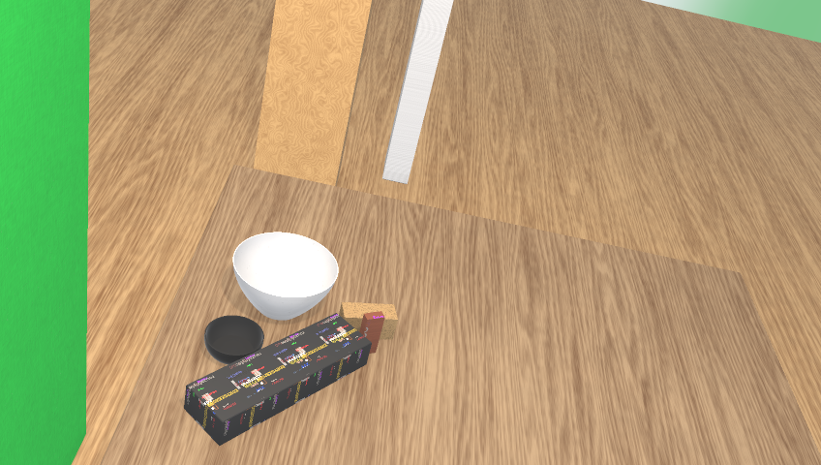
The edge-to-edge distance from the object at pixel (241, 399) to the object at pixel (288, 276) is 24 millimetres.
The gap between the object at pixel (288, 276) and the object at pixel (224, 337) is 22 millimetres.
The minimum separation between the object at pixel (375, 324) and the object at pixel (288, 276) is 58 millimetres.
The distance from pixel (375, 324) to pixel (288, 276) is 171 millimetres.
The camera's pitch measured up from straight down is 56°.
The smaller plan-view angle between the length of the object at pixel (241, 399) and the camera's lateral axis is 46°.
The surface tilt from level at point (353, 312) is 2°.
